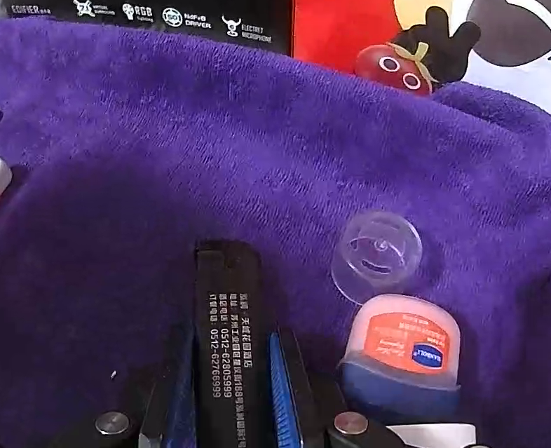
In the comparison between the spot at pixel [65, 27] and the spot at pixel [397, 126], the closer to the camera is the spot at pixel [397, 126].
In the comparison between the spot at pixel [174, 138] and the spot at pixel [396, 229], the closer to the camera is the spot at pixel [396, 229].
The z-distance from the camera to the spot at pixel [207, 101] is 0.166 metres.
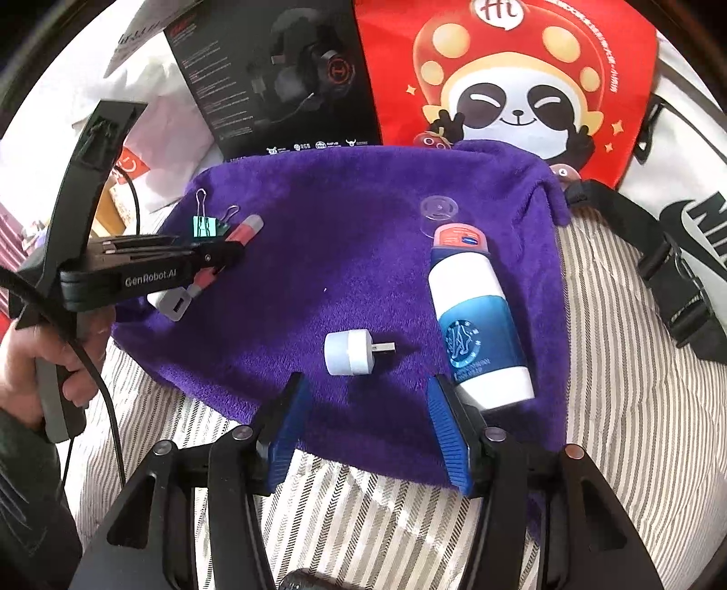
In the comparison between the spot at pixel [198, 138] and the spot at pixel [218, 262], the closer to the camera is the spot at pixel [218, 262].
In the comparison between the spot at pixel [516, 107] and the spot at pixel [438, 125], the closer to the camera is the spot at pixel [516, 107].
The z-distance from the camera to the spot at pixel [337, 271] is 0.183 metres.
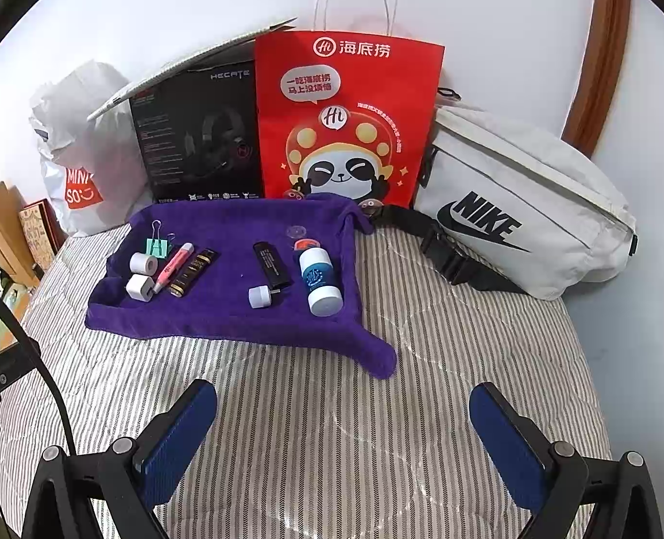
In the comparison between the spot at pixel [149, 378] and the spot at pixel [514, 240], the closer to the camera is the spot at pixel [149, 378].
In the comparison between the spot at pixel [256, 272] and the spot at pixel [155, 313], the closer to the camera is the spot at pixel [155, 313].
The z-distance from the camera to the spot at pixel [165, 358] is 0.282 metres.
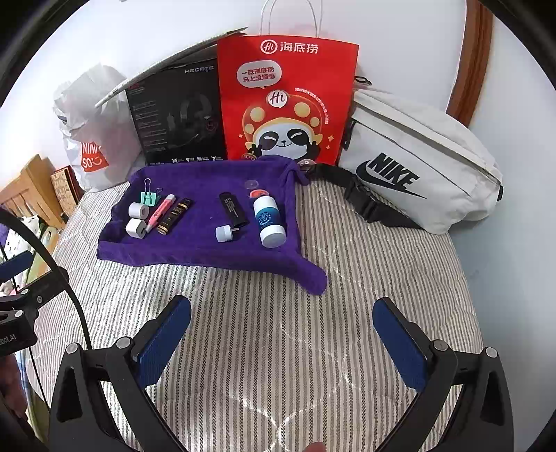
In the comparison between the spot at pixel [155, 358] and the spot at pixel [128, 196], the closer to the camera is the spot at pixel [155, 358].
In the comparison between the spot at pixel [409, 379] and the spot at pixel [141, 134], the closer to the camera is the spot at pixel [409, 379].
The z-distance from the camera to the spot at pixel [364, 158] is 0.360 metres.
